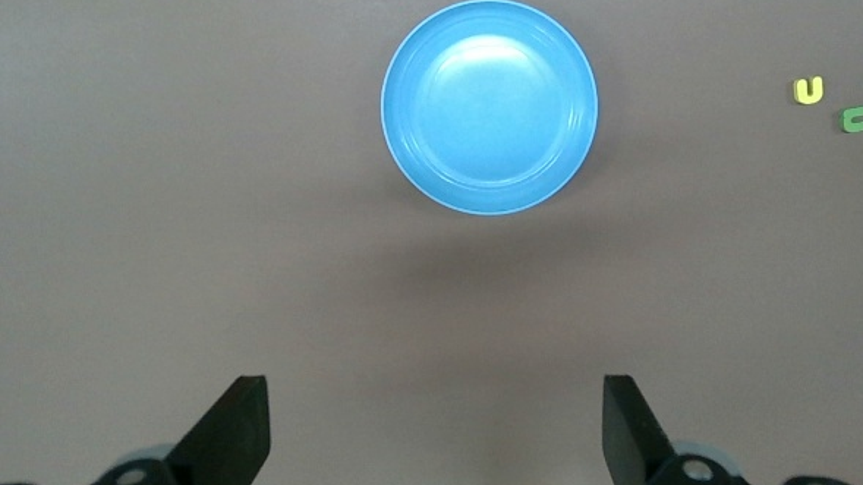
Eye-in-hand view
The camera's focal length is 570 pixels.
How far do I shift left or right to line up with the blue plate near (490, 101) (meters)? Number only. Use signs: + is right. 0.025
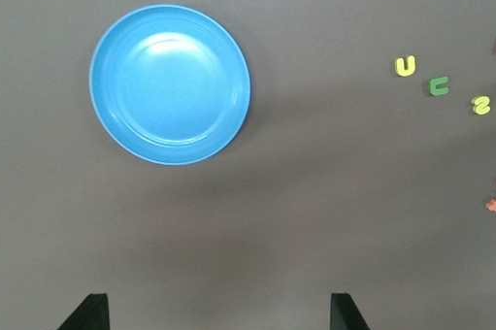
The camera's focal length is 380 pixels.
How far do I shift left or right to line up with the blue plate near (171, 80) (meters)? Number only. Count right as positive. -0.084
